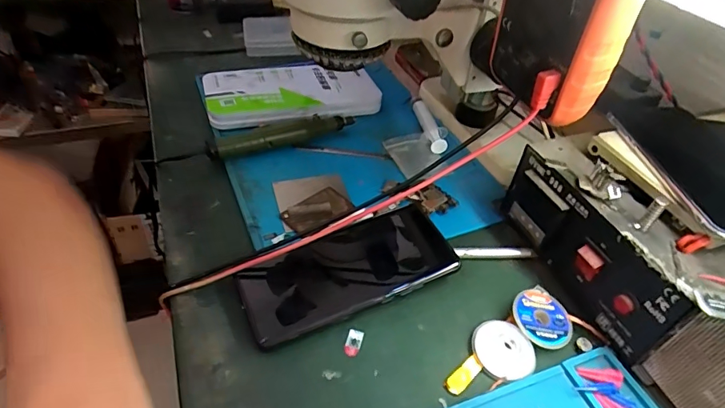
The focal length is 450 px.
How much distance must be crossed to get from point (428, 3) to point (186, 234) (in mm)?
262

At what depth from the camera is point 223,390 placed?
0.941 ft

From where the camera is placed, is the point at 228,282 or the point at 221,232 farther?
the point at 221,232

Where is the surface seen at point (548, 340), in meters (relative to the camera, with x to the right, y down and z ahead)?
(0.133, 0.098, 0.320)

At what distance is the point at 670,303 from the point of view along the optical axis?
27.2 cm

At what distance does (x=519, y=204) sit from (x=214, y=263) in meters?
0.255

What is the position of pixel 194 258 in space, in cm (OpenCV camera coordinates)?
(-13.7, 4.4, 36.3)

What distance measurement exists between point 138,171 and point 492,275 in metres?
1.054

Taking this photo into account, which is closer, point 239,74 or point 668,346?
point 668,346

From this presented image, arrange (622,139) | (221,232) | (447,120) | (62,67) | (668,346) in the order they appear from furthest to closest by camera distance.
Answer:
(62,67), (447,120), (221,232), (622,139), (668,346)

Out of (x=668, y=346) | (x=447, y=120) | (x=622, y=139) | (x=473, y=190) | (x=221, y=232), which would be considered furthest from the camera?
(x=447, y=120)

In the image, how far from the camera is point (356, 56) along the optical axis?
1.205 ft

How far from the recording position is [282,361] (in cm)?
30.7

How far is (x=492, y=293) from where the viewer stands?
0.355 meters

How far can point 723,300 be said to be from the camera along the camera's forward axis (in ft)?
0.820

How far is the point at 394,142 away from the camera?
488 millimetres

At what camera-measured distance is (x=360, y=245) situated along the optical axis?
1.798 ft

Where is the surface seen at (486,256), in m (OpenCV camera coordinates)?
(0.106, 0.045, 0.382)

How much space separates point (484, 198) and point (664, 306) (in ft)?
0.612

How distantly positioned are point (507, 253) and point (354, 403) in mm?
182

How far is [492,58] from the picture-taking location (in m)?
0.332

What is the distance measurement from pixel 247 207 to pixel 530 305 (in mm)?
252
